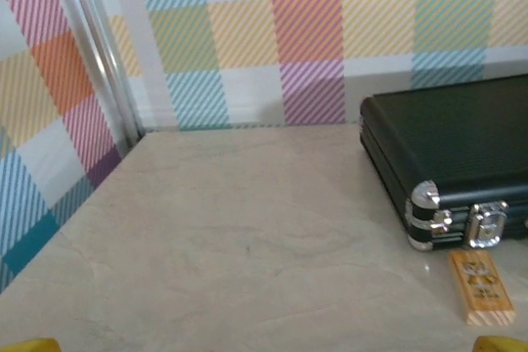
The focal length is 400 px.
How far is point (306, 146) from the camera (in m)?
0.515
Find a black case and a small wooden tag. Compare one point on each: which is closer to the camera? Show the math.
Black case: pixel (488, 146), depth ≈ 33.5 cm
Small wooden tag: pixel (481, 288), depth ≈ 28.1 cm
Comparison: 28.1 < 33.5
Closer: small wooden tag
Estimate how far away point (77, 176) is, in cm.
56.0
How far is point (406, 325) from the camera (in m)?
0.281
